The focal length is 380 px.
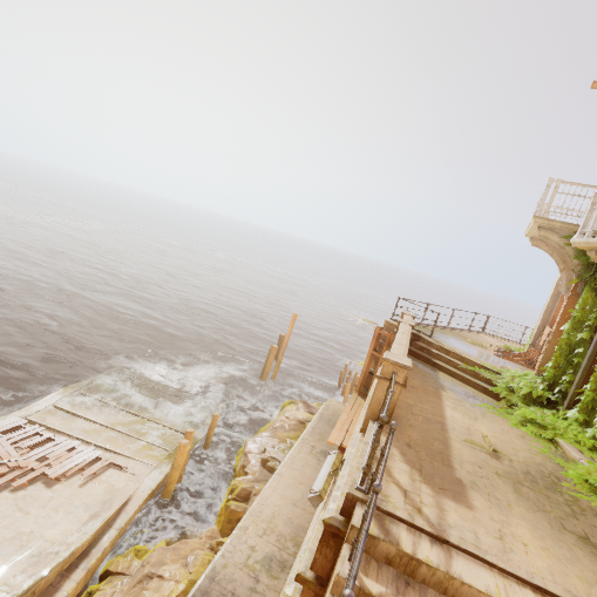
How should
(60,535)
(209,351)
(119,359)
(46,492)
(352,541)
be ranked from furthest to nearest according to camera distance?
(209,351)
(119,359)
(46,492)
(60,535)
(352,541)

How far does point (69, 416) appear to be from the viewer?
1592 centimetres

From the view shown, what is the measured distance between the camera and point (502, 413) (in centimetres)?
975

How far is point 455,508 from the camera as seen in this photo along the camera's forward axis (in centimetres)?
510

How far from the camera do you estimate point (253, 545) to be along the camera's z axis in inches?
355

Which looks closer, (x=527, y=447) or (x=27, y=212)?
(x=527, y=447)

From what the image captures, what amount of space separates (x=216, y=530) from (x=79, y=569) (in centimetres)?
405

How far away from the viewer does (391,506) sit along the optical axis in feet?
15.5

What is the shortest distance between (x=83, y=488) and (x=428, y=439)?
1100cm

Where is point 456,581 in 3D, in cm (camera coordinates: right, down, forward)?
(165, 296, 398)

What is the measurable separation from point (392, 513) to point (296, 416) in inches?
611

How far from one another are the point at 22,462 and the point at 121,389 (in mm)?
7622

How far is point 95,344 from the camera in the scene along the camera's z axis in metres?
25.8

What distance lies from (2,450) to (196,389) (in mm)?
10983

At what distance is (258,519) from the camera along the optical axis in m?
9.88

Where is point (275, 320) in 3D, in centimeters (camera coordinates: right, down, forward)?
(-309, 285, 4750)

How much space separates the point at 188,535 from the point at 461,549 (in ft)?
35.2

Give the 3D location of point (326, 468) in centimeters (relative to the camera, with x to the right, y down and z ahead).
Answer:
(51, 319, 704)

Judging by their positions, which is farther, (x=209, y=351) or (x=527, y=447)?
(x=209, y=351)

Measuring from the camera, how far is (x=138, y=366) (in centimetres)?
2452

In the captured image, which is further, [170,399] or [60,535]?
[170,399]

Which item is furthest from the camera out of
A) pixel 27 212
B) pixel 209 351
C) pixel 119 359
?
pixel 27 212

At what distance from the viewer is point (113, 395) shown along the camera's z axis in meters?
18.7
